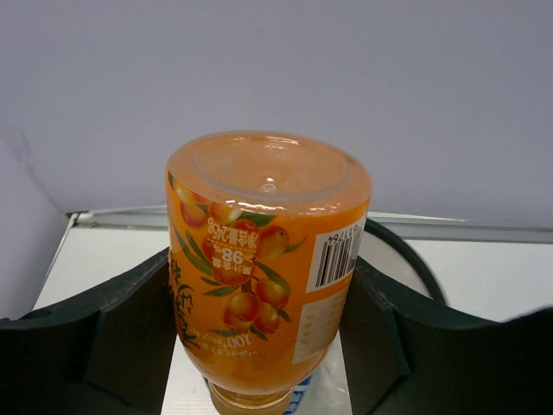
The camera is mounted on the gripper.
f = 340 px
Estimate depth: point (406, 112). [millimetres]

422

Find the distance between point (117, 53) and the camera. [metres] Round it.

0.38

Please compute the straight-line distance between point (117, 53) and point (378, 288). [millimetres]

399

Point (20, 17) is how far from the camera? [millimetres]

350

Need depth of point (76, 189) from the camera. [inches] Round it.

23

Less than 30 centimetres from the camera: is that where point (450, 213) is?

No

